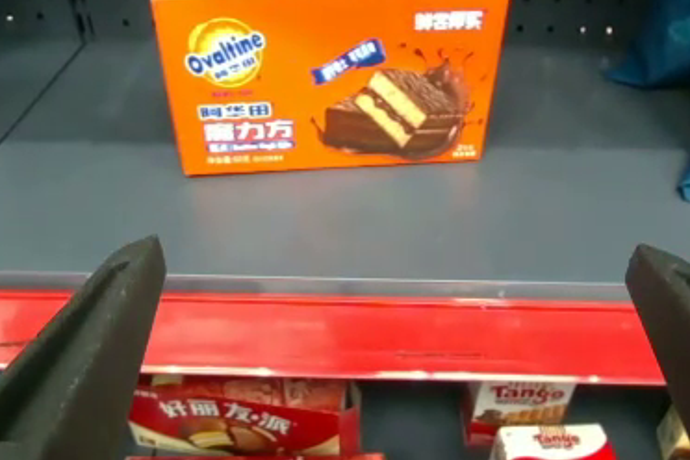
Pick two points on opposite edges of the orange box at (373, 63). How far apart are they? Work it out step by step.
Actual size ~ 18.2 cm
Edges: (163, 74), (498, 58)
Size in the image = sqrt((498 - 163)**2 + (74 - 58)**2) = 335 px
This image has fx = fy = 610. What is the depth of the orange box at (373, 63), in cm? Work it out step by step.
Distance = focal length * actual size / size in the image = 610 * 18.2 / 335 = 33.1 cm
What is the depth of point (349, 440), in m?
0.649
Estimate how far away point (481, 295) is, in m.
0.299
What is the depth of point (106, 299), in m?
0.101
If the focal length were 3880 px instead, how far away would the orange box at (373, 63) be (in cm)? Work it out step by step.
Distance = focal length * actual size / size in the image = 3880 * 18.2 / 335 = 210.8 cm
